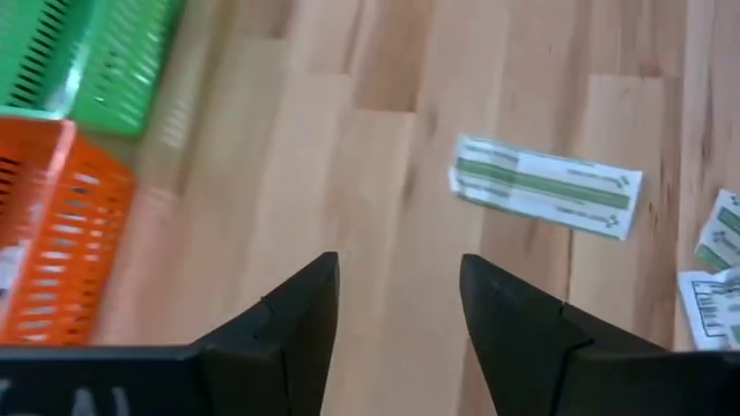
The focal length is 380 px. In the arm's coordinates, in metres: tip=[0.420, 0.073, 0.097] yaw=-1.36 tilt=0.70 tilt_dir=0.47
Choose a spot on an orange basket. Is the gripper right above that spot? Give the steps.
Orange basket: pixel (65, 185)
Going straight down, the gripper lands at: (429, 301)
Error right in the picture ~ -0.177 m
Error up in the picture ~ 0.055 m
Picture right, in the arm's axes = (cos(yaw), sin(yaw)) = (cos(-1.36), sin(-1.36)) = (0.209, -0.978)
Picture up, in the arm's axes = (-sin(yaw), cos(yaw)) = (0.978, 0.209)
Move = error right * picture right + error up * picture up = -0.177 * (0.209, -0.978) + 0.055 * (0.978, 0.209) = (0.017, 0.185) m
Goal = tip + move = (0.420, 0.073) + (0.017, 0.185) = (0.437, 0.258) m
Distance to move = sqrt(0.017**2 + 0.185**2) = 0.186 m
Lined up (within 0.02 m)? 0.186 >= 0.02, so no
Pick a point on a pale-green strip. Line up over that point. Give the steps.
Pale-green strip: pixel (527, 180)
Going straight down, the gripper lands at: (429, 301)
Error right in the picture ~ 0.053 m
Error up in the picture ~ 0.058 m
Picture right, in the arm's axes = (cos(yaw), sin(yaw)) = (cos(-1.36), sin(-1.36)) = (0.209, -0.978)
Picture up, in the arm's axes = (-sin(yaw), cos(yaw)) = (0.978, 0.209)
Move = error right * picture right + error up * picture up = 0.053 * (0.209, -0.978) + 0.058 * (0.978, 0.209) = (0.068, -0.040) m
Goal = tip + move = (0.420, 0.073) + (0.068, -0.040) = (0.488, 0.033) m
Distance to move = sqrt(0.068**2 + (-0.040)**2) = 0.079 m
Lined up before the move (within 0.02 m)? 0.079 >= 0.02, so no
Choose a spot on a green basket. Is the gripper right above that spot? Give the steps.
Green basket: pixel (83, 46)
Going straight down, the gripper lands at: (429, 301)
Error right in the picture ~ -0.166 m
Error up in the picture ~ 0.126 m
Picture right, in the arm's axes = (cos(yaw), sin(yaw)) = (cos(-1.36), sin(-1.36)) = (0.209, -0.978)
Picture up, in the arm's axes = (-sin(yaw), cos(yaw)) = (0.978, 0.209)
Move = error right * picture right + error up * picture up = -0.166 * (0.209, -0.978) + 0.126 * (0.978, 0.209) = (0.089, 0.189) m
Goal = tip + move = (0.420, 0.073) + (0.089, 0.189) = (0.509, 0.262) m
Distance to move = sqrt(0.089**2 + 0.189**2) = 0.209 m
Lined up (within 0.02 m)? 0.209 >= 0.02, so no
